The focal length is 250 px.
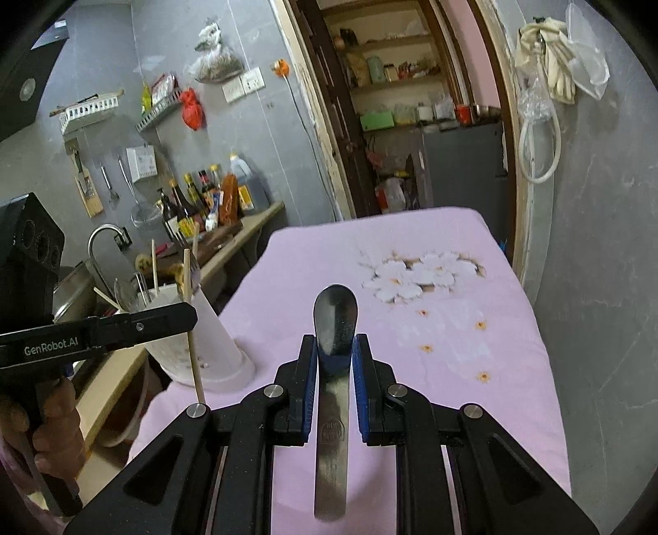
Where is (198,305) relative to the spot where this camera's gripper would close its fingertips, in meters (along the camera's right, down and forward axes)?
(-0.136, -0.008, 0.102)

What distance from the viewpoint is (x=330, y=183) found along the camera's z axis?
883mm

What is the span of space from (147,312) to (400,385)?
14.0 centimetres

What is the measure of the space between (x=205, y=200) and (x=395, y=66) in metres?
1.77

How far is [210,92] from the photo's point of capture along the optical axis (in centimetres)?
71.9

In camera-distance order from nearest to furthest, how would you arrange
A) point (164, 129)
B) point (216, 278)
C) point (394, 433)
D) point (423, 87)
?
point (394, 433), point (216, 278), point (164, 129), point (423, 87)

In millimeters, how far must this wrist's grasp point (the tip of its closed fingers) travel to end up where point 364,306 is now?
216

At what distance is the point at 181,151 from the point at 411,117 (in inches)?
64.83

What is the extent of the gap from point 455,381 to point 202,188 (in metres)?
1.11

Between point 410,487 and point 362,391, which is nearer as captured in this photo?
point 410,487

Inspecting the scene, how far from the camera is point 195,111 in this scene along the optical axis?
0.73m

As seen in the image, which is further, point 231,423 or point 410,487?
point 231,423

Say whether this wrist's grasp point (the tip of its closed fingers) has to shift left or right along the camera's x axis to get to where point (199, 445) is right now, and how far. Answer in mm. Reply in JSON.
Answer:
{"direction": "left", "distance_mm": 37}

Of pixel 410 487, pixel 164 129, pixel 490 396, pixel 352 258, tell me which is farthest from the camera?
pixel 164 129

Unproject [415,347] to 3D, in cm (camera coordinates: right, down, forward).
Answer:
(9.2, 7.6, 25.7)

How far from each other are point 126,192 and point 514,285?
1.25 metres

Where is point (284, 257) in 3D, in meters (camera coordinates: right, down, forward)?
(-0.097, -0.042, 0.524)

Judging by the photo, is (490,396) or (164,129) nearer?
(490,396)

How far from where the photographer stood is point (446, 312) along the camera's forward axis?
280 mm

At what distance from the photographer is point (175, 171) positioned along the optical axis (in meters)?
0.97

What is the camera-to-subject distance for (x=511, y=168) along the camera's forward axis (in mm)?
729

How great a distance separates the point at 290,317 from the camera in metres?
0.36

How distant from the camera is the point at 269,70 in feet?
2.13

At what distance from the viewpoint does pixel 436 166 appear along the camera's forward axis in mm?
1041

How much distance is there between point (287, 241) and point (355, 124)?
1.34m

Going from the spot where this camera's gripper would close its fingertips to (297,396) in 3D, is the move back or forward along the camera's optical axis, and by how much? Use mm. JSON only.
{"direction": "back", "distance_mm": 51}

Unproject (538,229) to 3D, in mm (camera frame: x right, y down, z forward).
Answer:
(807, -188, 719)
